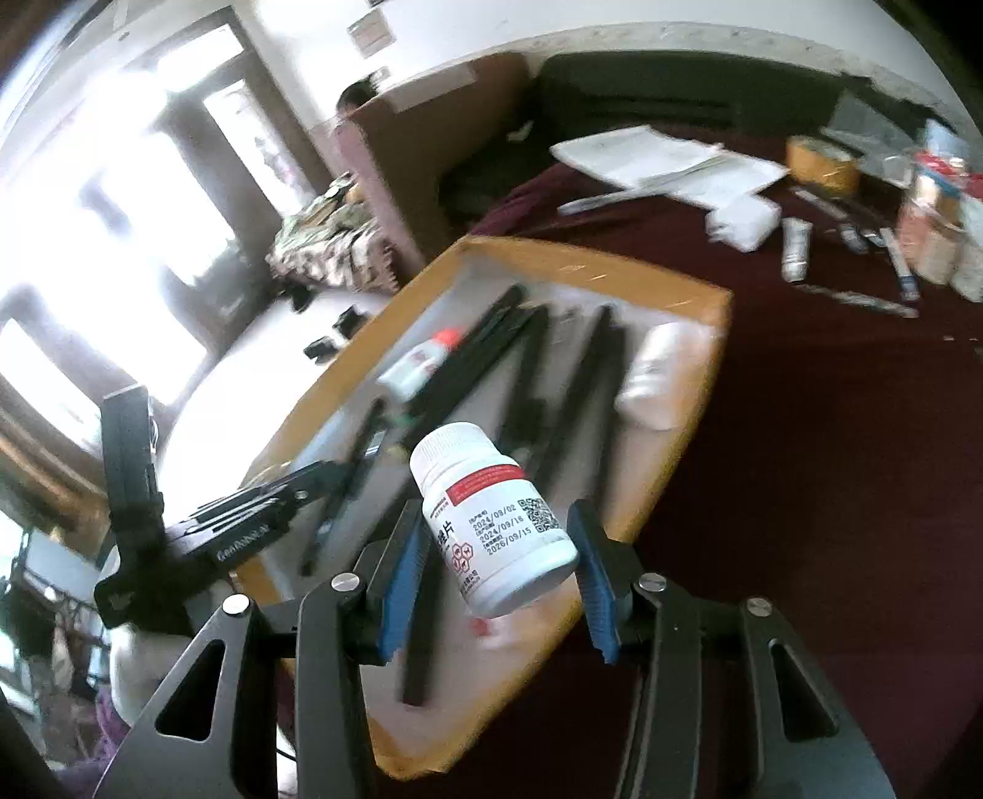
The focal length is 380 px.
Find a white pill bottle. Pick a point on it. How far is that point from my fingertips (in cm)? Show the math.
Where the fingertips would meet: at (497, 520), depth ≈ 12.9 cm
White pill bottle: at (507, 551), depth ≈ 9.3 cm
Ahead = object depth − fingertip depth = 9.3 − 12.9 = -3.6 cm
Right of the fingertips ≈ 0.2 cm
Down from the fingertips ≈ -0.2 cm
Distance = √(ahead² + right² + down²) = √((-3.6)² + 0.2² + (-0.2)²) = 3.6 cm
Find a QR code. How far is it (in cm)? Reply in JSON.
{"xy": [537, 511], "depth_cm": 10.3}
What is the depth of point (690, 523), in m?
0.17
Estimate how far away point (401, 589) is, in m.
0.09
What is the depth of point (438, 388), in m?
0.25
